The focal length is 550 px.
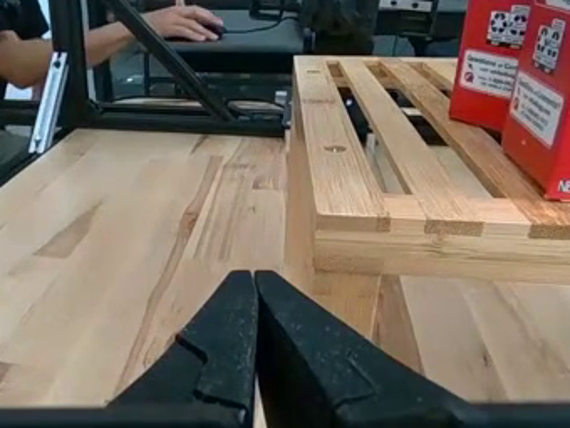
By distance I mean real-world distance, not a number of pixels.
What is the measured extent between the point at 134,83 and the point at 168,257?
49.7 centimetres

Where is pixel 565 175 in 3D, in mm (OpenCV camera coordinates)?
(77, -11, 164)

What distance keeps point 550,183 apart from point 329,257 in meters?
0.066

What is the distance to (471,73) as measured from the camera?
0.724 feet

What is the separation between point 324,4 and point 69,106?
1.385ft

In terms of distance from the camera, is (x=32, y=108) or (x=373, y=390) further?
(x=32, y=108)

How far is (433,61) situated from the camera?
1.180ft

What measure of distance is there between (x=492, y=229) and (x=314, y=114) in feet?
0.357

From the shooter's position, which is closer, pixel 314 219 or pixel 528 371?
pixel 314 219

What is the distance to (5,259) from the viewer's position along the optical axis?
1.412 ft

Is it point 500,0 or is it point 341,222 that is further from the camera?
point 500,0

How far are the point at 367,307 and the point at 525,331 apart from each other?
278 mm

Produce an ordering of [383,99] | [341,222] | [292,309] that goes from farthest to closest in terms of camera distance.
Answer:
1. [383,99]
2. [341,222]
3. [292,309]

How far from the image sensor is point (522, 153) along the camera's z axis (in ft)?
0.598

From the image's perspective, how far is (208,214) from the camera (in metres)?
0.530

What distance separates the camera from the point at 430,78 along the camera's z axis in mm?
323

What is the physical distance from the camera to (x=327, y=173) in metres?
0.180

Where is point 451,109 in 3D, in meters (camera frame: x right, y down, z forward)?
(0.067, -0.042, 0.233)

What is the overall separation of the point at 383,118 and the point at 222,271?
0.235m

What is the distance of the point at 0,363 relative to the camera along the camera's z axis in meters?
0.321

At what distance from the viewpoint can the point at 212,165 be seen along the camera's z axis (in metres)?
0.649

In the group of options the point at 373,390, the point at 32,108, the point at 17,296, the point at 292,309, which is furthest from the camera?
the point at 32,108

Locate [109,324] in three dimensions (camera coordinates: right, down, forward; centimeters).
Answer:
(-12.1, 7.7, 36.5)
